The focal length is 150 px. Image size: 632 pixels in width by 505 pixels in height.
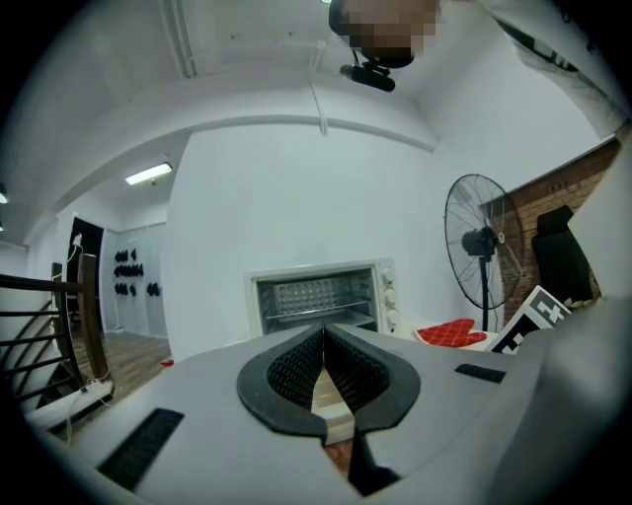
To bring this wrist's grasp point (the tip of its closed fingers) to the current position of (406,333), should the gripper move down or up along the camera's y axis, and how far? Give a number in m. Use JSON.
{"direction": "down", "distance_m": 0.232}

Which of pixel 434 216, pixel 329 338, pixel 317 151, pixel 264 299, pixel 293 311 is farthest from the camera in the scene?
pixel 434 216

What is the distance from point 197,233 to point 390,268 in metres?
0.92

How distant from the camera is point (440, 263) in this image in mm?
975

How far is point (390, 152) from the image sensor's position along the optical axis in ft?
3.50

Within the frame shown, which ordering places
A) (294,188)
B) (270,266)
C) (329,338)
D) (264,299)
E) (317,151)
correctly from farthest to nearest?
1. (317,151)
2. (294,188)
3. (270,266)
4. (264,299)
5. (329,338)

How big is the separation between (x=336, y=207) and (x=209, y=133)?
1092 mm

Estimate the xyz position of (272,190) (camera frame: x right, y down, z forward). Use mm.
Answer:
(-274, -345, 797)

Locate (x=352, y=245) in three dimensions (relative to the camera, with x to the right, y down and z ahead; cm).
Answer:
(18.3, -3.3, 84.0)

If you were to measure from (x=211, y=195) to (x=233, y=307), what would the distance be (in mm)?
632

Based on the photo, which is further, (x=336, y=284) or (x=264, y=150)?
(x=264, y=150)

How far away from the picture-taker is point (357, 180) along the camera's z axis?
93.2 centimetres

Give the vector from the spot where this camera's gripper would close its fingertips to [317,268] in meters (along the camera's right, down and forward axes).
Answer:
(-0.014, -0.008, 0.265)

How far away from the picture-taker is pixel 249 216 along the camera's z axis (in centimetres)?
74.7

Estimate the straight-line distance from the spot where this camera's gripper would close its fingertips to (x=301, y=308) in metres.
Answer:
0.52

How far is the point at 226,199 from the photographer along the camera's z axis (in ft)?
2.41

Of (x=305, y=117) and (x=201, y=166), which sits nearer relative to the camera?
(x=201, y=166)

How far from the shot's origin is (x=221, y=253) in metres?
0.69

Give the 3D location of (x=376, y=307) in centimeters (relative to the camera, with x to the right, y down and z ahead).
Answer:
(16.3, 16.3, 40.0)

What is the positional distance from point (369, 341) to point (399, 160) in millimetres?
1447

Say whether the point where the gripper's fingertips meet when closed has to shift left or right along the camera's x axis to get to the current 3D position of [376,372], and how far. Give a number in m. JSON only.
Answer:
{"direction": "right", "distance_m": 0.020}

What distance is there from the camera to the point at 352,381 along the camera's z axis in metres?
0.07

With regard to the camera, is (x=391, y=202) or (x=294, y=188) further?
(x=391, y=202)

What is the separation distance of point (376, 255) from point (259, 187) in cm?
79.6

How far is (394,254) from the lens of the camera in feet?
2.92

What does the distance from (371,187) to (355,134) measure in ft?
1.74

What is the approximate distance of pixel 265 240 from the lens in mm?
745
